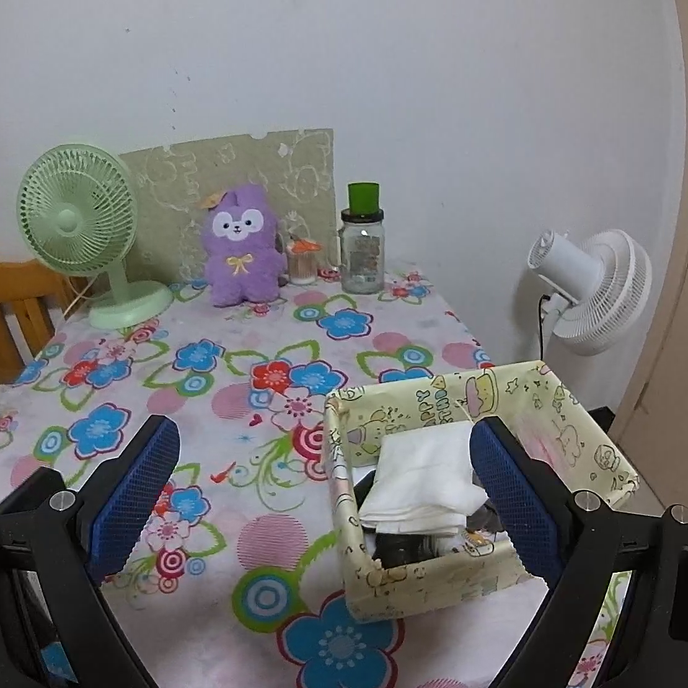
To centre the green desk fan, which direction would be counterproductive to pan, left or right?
Right
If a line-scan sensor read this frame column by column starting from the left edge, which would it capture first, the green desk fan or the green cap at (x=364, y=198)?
The green desk fan
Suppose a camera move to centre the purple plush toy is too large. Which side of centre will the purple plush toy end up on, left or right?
Right
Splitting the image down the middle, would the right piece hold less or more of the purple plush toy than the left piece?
Less
